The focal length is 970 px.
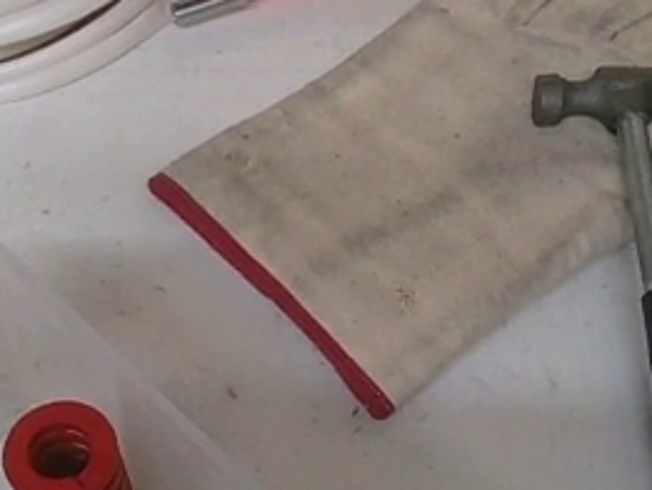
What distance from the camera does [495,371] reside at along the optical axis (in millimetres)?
321

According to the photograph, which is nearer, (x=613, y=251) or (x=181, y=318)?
(x=181, y=318)

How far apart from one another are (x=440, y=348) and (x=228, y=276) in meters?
0.080

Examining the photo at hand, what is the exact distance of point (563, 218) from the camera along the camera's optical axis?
33.9cm

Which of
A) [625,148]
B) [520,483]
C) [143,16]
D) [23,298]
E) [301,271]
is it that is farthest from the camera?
[143,16]

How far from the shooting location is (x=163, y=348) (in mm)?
322

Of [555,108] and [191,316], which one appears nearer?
[191,316]

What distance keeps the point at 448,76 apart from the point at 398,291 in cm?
10.5

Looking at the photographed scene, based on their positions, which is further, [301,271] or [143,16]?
[143,16]

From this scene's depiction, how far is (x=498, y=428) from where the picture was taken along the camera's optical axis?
0.308 meters

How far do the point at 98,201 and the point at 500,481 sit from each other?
0.177 m

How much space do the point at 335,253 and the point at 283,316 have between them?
2.8 centimetres

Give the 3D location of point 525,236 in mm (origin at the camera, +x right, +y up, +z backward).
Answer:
(65, 2, -335)

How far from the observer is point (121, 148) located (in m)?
0.381

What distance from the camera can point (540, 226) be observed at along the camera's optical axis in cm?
33.7

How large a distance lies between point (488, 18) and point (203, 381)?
19.1 cm

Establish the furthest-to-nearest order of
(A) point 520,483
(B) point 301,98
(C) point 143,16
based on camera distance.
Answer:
(C) point 143,16
(B) point 301,98
(A) point 520,483

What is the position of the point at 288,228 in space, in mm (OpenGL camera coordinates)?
(-13, 5, -340)

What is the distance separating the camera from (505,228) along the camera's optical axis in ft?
1.105

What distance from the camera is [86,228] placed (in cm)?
35.4

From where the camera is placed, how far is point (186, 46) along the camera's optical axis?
0.421 m

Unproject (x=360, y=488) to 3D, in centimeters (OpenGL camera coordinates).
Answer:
(1.1, -7.4, -29.2)
